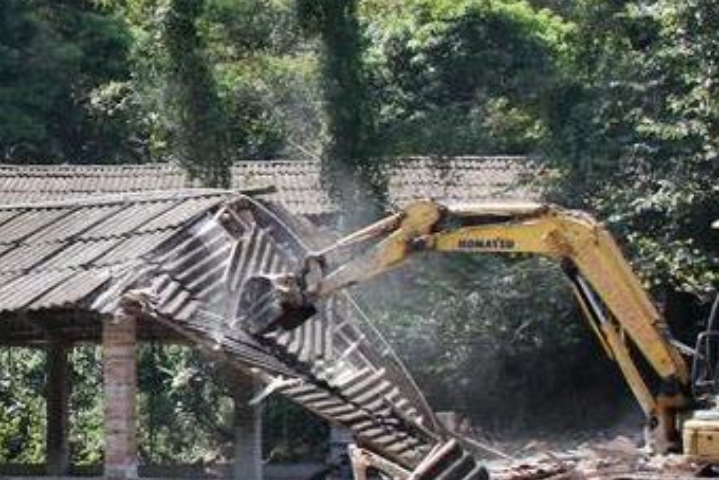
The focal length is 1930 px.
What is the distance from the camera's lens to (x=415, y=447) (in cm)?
2062

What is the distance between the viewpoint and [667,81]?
96.8ft

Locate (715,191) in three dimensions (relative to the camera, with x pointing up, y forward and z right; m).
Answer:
(0.72, 28.84, 5.30)

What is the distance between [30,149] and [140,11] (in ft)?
19.4

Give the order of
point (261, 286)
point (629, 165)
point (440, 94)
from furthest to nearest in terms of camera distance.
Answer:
point (440, 94), point (629, 165), point (261, 286)

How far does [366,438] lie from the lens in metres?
20.5

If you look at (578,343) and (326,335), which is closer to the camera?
(326,335)

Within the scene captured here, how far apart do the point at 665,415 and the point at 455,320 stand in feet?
39.8

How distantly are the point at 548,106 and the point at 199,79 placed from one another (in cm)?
606

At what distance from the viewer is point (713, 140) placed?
2866 cm

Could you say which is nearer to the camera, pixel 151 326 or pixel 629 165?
pixel 151 326

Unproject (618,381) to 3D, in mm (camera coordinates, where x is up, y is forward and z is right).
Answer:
(-2261, 30792, 4132)

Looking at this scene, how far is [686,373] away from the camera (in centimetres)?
1843

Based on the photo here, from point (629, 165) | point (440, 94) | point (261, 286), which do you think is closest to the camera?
point (261, 286)

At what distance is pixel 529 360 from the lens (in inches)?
1206

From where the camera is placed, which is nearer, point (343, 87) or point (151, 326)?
point (151, 326)

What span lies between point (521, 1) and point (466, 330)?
7.90 meters

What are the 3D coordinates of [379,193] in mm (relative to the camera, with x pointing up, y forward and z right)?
(765, 31838, 330)

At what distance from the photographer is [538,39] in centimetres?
3499

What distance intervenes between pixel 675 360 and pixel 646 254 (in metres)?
10.2

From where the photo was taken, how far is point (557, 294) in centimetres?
2979

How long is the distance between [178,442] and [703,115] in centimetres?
980

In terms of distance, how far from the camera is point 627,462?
21961mm
